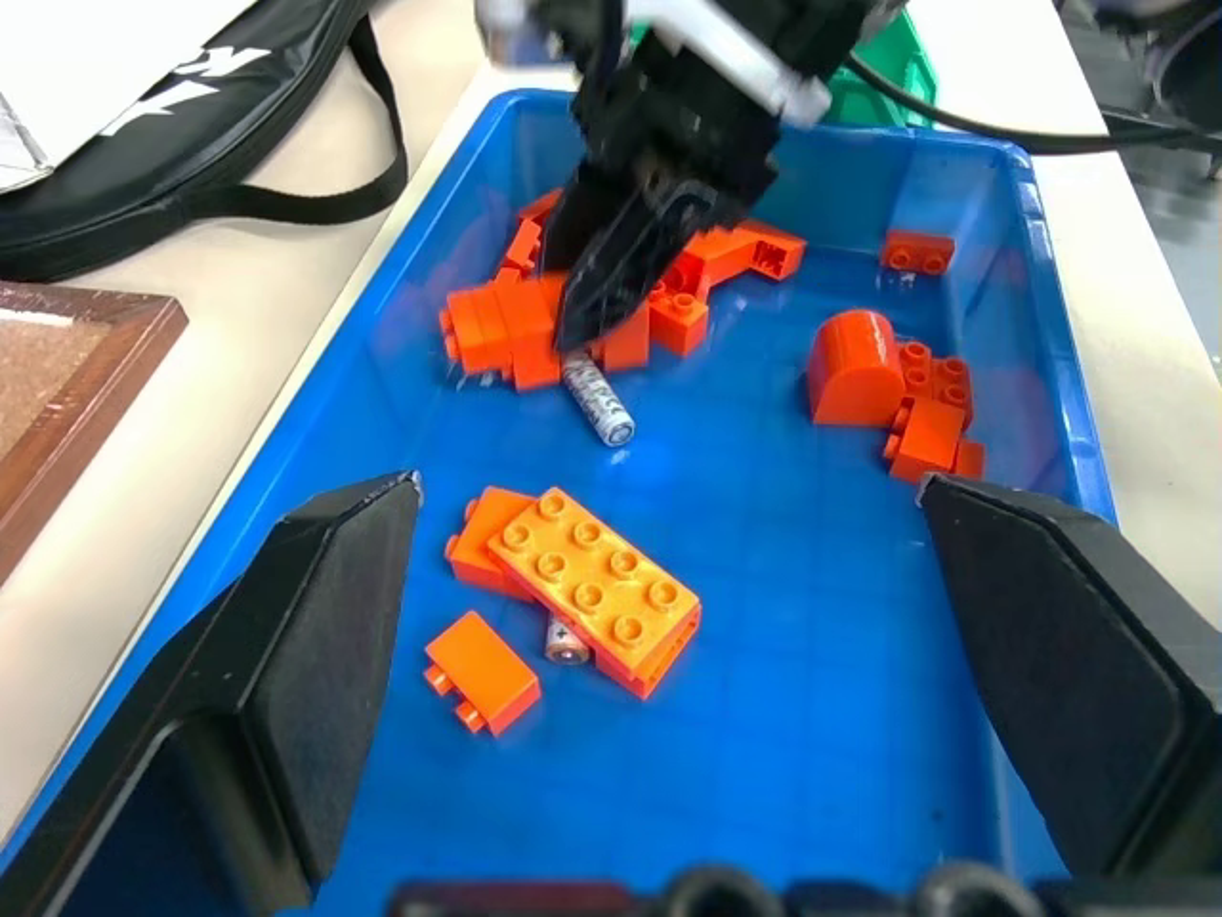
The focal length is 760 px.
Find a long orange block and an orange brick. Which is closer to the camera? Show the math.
Long orange block: pixel (621, 602), depth ~ 20.9 cm
Orange brick: pixel (923, 444), depth ~ 25.6 cm
Comparison: 20.9 < 25.6
Answer: long orange block
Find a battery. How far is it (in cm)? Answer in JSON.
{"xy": [587, 383], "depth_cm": 27.5}
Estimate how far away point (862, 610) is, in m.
0.23
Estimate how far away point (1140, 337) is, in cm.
31.9
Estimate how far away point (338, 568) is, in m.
0.07
